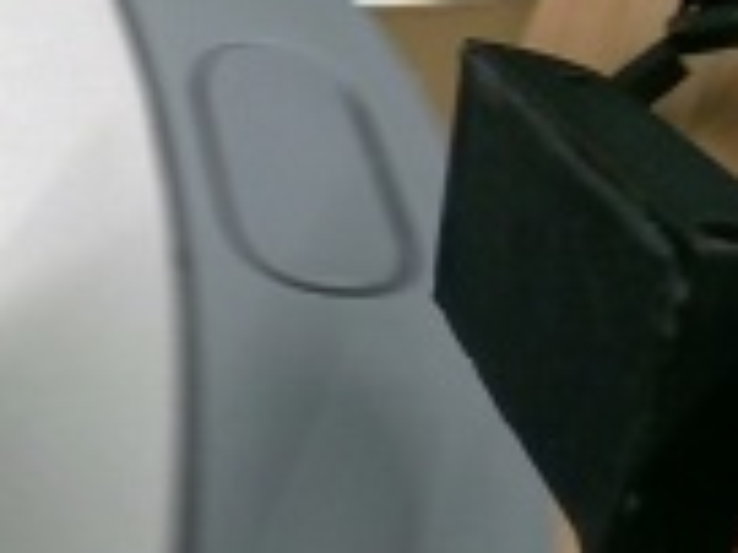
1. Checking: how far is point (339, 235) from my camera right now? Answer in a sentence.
Its depth is about 13.2 cm.
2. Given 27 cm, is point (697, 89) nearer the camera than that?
no
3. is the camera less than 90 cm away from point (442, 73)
yes
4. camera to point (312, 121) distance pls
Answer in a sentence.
I'd say 14.3 cm.
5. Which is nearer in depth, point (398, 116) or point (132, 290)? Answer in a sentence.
I'd say point (132, 290).
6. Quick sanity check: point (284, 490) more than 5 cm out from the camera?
yes
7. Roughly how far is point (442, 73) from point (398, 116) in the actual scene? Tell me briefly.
Best guess: 25.2 cm.
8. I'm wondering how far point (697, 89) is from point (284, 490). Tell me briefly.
49.2 cm or so.
